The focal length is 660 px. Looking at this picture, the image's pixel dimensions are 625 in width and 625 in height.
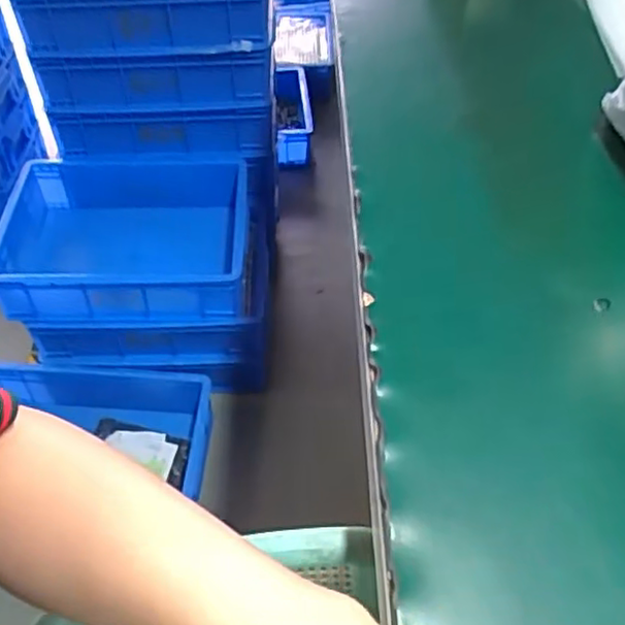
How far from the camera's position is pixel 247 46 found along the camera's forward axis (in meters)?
1.044

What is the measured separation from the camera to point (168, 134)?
114.6 cm

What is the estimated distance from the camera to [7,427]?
284 millimetres

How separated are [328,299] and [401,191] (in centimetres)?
78.5

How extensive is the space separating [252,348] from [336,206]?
524mm

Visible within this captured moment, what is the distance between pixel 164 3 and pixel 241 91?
0.619ft

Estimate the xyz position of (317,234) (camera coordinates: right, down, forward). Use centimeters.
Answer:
(0.1, -17.6, 148.2)

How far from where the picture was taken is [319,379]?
1264mm

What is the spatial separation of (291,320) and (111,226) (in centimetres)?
39.7

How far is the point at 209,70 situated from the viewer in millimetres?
1072

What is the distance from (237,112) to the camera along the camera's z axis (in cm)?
113.8

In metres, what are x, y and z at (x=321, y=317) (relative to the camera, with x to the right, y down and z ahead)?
(0.009, 0.006, 1.339)

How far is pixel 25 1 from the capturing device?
979 millimetres

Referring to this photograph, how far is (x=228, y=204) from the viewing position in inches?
48.24

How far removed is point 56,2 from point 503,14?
26.88 inches

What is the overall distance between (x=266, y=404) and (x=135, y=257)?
373mm

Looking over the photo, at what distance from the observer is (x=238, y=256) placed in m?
1.043

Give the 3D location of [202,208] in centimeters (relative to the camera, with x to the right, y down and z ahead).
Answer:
(-21.4, -19.8, 123.5)
